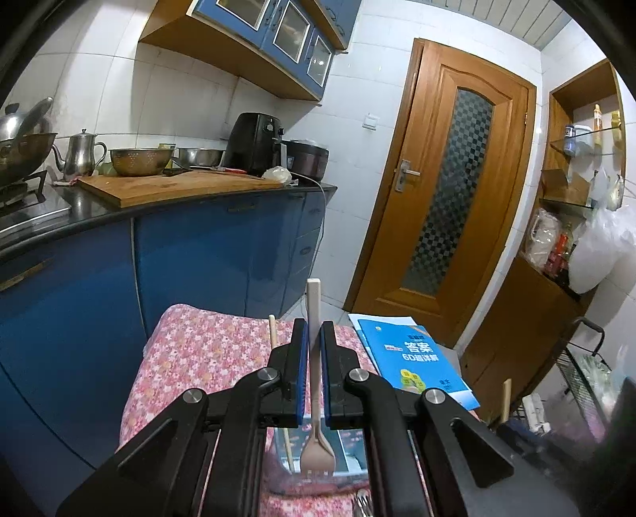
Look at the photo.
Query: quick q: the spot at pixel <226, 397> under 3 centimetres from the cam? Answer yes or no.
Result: No
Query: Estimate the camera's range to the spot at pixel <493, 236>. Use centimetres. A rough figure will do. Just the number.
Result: 120
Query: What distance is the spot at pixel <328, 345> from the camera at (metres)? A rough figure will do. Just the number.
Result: 0.10
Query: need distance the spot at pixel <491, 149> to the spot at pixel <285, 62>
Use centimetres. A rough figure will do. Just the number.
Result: 121
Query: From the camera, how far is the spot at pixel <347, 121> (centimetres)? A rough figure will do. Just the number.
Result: 132
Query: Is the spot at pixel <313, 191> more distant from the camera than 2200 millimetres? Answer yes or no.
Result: No
